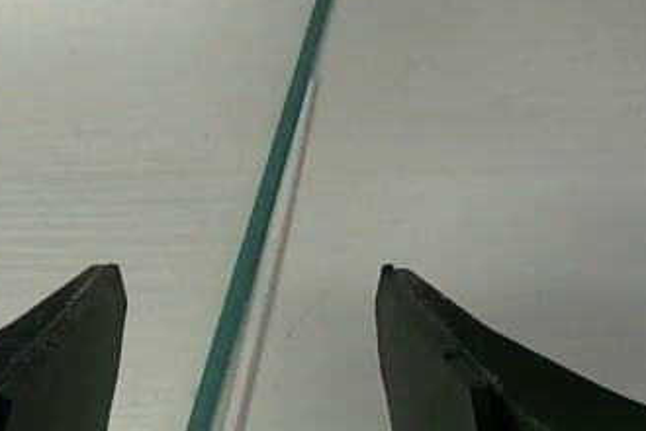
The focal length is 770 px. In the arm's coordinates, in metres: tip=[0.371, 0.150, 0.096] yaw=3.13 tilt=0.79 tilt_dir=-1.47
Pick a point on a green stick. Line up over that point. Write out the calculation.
Green stick: at (249, 261)
Spot straight below the gripper: (281, 224)
Gap right in the image ≈ -0.010 m
Gap up in the image ≈ -0.011 m
Image right, in the arm's axes = (cos(yaw), sin(yaw)) = (cos(3.13), sin(3.13)) = (-1.000, 0.012)
Image up, in the arm's axes = (-sin(yaw), cos(yaw)) = (-0.012, -1.000)
Move = gap right · image right + gap up · image up = -0.010 · (-1.000, 0.012) + (-0.011) · (-0.012, -1.000) = (0.010, 0.011) m
Target = tip + move = (0.371, 0.150) + (0.010, 0.011) = (0.381, 0.161) m
Distance to move = √(0.010² + 0.011²) = 0.015 m
Lined up before moving (within 0.02 m)? 0.015 < 0.02, so yes
